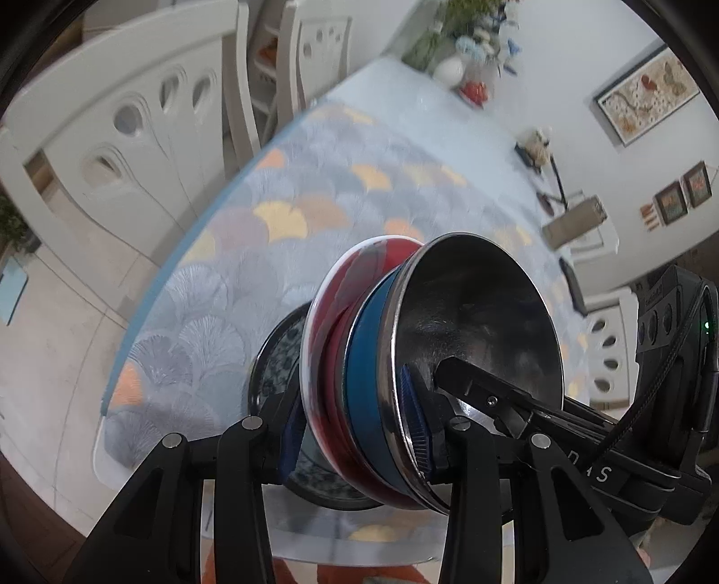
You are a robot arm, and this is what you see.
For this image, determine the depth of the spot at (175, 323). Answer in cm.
17.9 cm.

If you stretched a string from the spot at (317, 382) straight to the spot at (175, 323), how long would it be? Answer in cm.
14.8 cm.

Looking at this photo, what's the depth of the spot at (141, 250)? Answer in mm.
262 mm.

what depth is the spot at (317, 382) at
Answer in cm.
10.1 cm.

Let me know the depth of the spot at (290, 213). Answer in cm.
25.7 cm.

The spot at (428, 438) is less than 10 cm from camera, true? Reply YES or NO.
YES.

